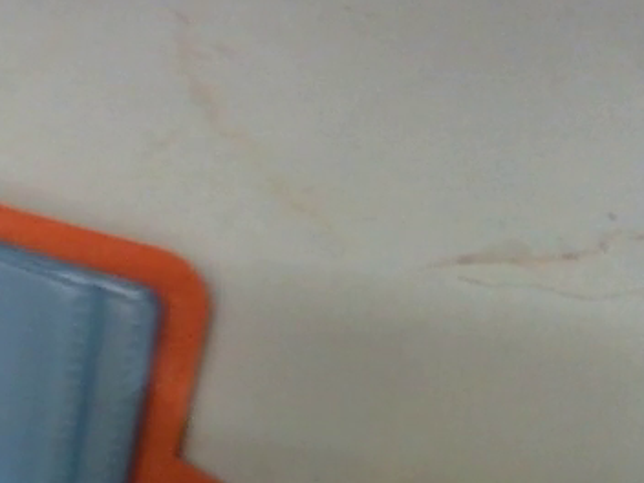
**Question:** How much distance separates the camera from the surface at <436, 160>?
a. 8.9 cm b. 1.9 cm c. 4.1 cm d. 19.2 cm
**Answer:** a

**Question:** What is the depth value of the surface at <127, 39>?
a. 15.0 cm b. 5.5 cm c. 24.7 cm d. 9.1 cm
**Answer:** d

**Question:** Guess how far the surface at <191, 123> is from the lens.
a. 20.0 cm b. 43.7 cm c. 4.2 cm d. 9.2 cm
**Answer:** d

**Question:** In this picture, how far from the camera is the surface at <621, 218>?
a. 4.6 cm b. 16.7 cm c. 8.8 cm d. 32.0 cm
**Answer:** c

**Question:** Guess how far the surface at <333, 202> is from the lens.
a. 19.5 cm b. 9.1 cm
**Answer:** b

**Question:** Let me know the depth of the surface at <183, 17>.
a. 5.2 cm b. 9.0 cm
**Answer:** b

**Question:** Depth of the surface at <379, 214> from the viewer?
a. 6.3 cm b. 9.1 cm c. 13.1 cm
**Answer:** b

